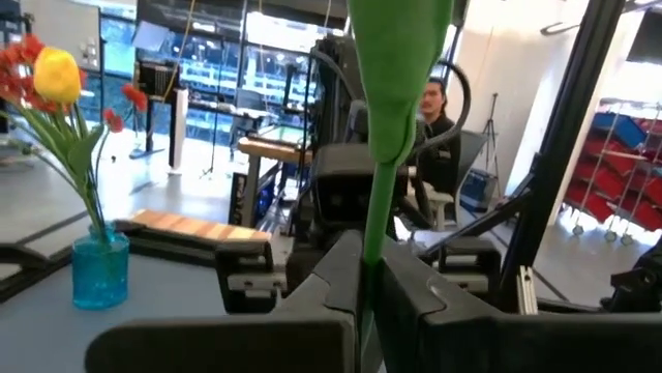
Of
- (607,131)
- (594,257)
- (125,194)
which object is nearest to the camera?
(125,194)

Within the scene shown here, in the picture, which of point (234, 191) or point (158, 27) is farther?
point (158, 27)

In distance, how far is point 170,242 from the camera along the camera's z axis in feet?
2.042

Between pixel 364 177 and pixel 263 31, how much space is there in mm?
4210

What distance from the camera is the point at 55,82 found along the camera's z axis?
30.3 centimetres

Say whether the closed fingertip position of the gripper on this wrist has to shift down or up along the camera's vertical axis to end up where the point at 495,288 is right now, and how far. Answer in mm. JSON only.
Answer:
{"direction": "down", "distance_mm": 42}

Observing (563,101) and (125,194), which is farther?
(125,194)

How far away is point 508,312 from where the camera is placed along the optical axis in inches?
23.29

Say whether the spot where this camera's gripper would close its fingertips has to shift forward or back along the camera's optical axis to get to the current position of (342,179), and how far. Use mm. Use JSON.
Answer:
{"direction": "forward", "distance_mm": 97}

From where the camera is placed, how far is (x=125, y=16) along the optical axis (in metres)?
3.908

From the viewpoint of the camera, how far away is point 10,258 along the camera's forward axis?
46.3 cm

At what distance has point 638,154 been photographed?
12.749 feet

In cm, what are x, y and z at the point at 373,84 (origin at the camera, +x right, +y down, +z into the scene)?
(0.8, -2.3, 7.2)

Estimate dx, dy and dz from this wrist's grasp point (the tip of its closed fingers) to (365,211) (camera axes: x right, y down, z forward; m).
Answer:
(0.011, -0.005, 0.113)

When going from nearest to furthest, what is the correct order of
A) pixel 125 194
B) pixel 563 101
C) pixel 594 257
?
pixel 563 101, pixel 125 194, pixel 594 257

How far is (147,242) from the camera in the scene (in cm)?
60.3

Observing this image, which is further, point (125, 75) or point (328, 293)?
point (125, 75)

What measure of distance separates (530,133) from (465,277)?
4769mm

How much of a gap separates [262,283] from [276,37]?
163.59 inches

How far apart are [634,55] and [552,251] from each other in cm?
260.9

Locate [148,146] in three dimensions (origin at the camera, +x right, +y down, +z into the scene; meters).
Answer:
(-2.263, -0.527, 4.050)

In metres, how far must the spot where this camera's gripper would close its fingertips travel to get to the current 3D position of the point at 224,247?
0.140

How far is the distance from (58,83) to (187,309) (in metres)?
0.323

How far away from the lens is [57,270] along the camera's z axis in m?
0.501

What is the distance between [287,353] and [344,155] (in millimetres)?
185

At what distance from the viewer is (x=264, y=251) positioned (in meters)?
0.221

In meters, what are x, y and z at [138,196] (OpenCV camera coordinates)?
(-1.773, 0.058, 3.004)
